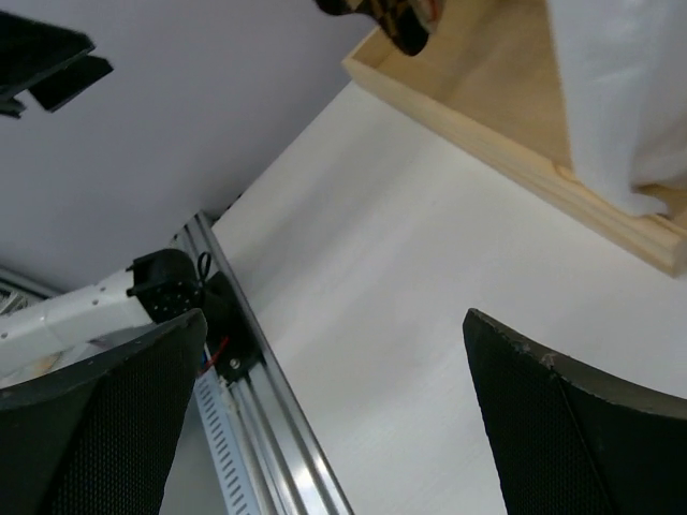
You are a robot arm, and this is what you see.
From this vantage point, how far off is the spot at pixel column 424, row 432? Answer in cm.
around 38.3 cm
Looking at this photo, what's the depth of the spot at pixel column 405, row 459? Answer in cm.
around 38.0 cm
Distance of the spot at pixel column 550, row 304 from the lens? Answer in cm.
around 37.5 cm
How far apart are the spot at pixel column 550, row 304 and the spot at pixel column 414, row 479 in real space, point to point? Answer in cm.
around 19.6 cm
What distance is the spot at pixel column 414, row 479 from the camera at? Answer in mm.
around 368 mm
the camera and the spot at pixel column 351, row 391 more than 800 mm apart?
no
